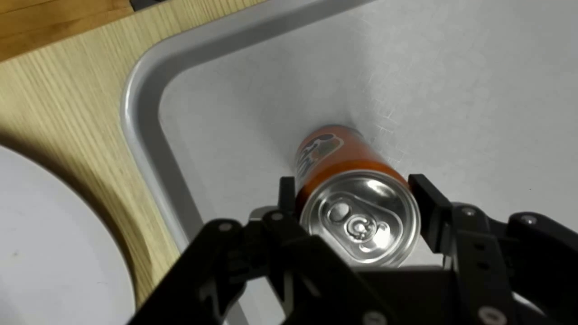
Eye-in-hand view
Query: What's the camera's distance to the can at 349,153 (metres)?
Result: 0.16
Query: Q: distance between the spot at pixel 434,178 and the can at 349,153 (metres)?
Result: 0.12
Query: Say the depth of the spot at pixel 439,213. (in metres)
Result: 0.13
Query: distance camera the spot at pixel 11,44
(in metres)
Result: 0.96
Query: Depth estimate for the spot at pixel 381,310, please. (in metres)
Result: 0.07
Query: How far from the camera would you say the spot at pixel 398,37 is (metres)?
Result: 0.22
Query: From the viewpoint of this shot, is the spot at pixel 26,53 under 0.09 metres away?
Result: nope
